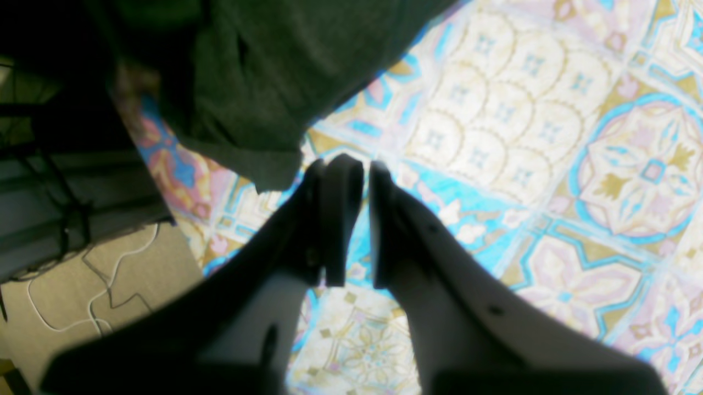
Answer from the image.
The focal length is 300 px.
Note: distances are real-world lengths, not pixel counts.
Prompt: dist pixel x=493, y=168 to pixel x=606, y=97? Answer in a sentence.
Response: Measured point to point, pixel x=493, y=168 and pixel x=606, y=97 are 0.070 metres apart.

Prompt: Need depth of pixel x=390, y=358 from the camera. Answer in a sentence.
Response: Pixel x=390, y=358 appears at a camera distance of 0.209 metres.

Prompt: Range to pixel x=311, y=137? Answer in a sentence.
Response: Along the camera's viewing axis, pixel x=311, y=137 is 0.183 metres out.

